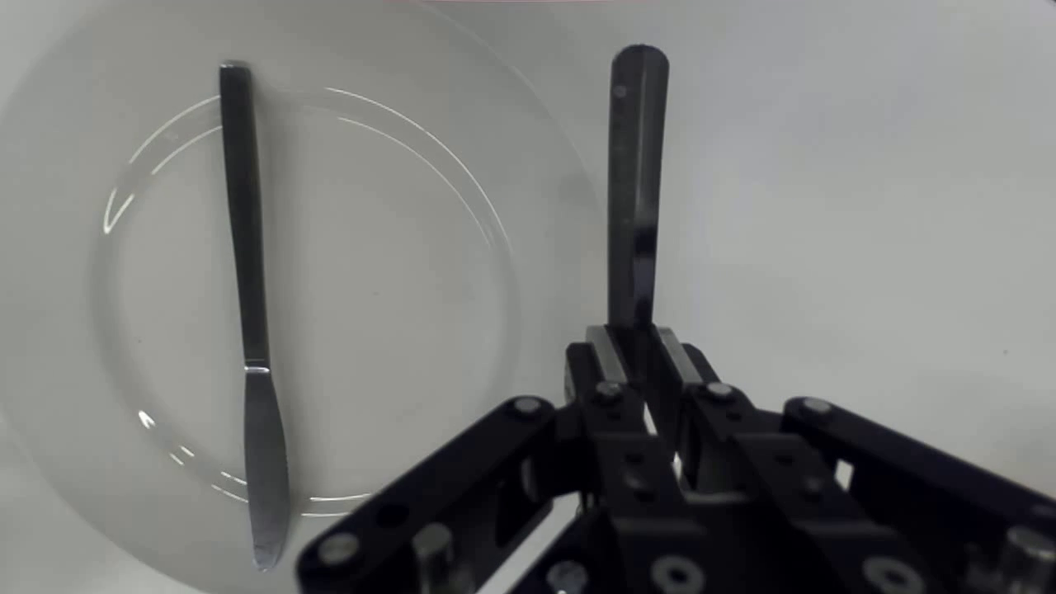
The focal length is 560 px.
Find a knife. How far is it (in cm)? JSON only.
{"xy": [261, 430], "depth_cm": 23.9}
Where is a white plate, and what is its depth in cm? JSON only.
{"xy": [434, 252], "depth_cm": 23.1}
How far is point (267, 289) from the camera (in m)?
0.237
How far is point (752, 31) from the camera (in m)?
0.219
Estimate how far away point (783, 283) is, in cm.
23.8
